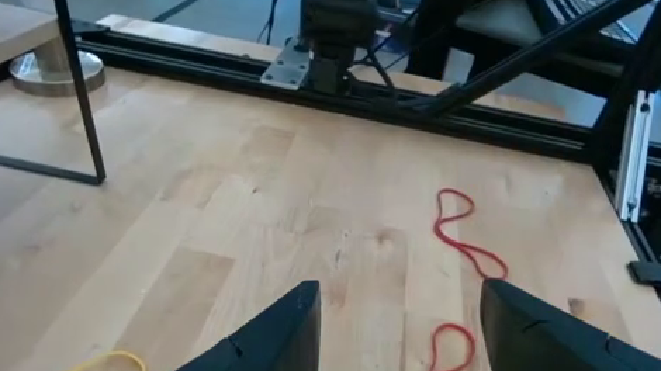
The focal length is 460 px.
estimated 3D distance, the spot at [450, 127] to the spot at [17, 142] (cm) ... 48.7
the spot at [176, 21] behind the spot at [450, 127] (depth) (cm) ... 252.1
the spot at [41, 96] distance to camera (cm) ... 55.0
